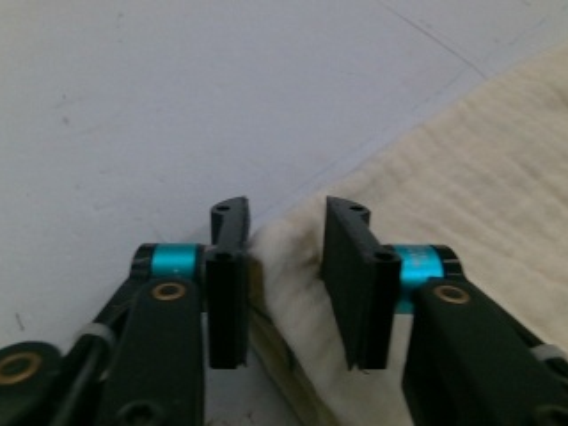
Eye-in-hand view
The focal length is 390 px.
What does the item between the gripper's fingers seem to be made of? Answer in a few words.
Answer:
Soft woven fabric
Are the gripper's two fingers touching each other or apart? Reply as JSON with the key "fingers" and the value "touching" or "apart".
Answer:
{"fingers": "apart"}
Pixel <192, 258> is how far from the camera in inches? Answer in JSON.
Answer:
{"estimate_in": 3.1}
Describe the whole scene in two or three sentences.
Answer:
A black robot gripper with bright blue-teal parts reaches down over a pale, scuffed surface. A cream-coloured cloth spreads across the right side, and its corner lies between the two gripper fingers.
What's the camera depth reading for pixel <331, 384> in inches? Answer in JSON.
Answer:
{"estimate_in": 3.2}
